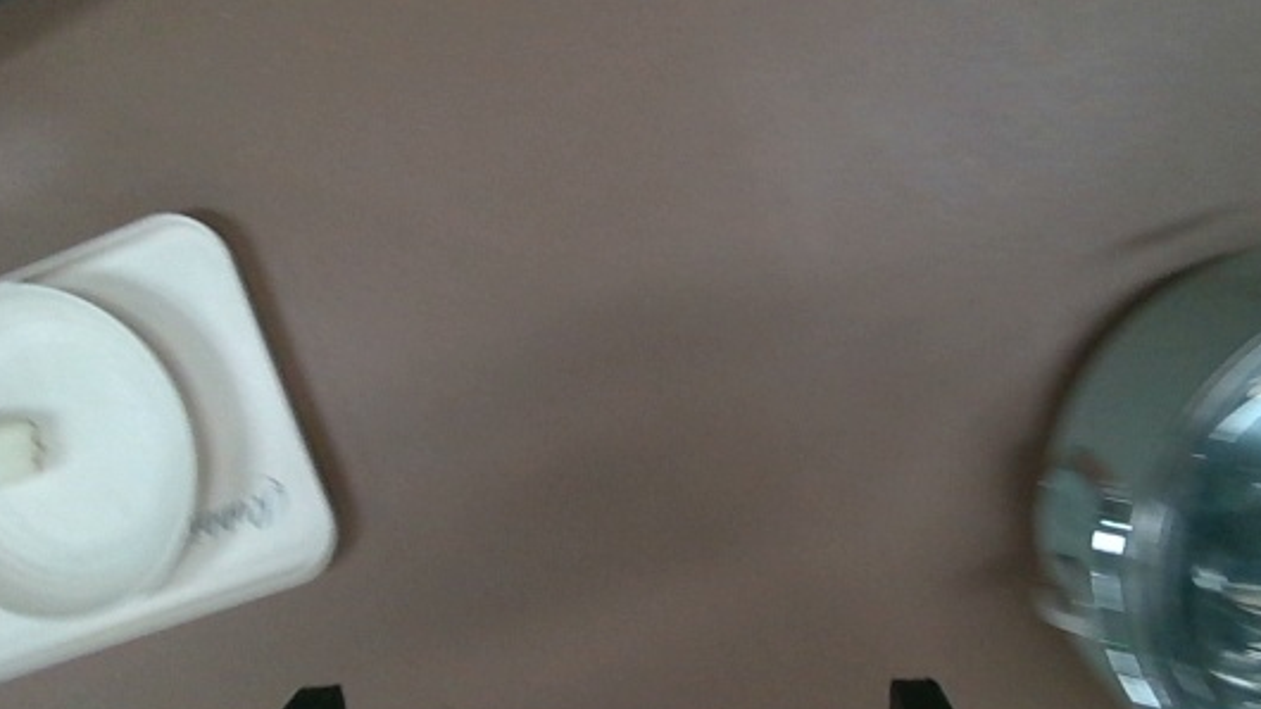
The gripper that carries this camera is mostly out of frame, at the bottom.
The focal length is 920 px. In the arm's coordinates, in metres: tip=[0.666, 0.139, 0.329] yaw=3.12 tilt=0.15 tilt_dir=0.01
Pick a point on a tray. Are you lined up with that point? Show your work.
Tray: at (239, 362)
Going straight down, the gripper lands at: (750, 399)
Offset right in the image ~ -0.289 m
Offset up in the image ~ 0.020 m
Image right, in the arm's axes = (cos(yaw), sin(yaw)) = (cos(3.12), sin(3.12)) = (-1.000, 0.022)
Image up, in the arm's axes = (-sin(yaw), cos(yaw)) = (-0.022, -1.000)
Move = offset right * image right + offset up * image up = -0.289 * (-1.000, 0.022) + 0.020 * (-0.022, -1.000) = (0.289, -0.026) m
Target = tip + move = (0.666, 0.139) + (0.289, -0.026) = (0.955, 0.113) m
Length of the move = sqrt(0.289**2 + (-0.026)**2) = 0.290 m
Lined up (within 0.02 m)? 0.290 >= 0.02, so no
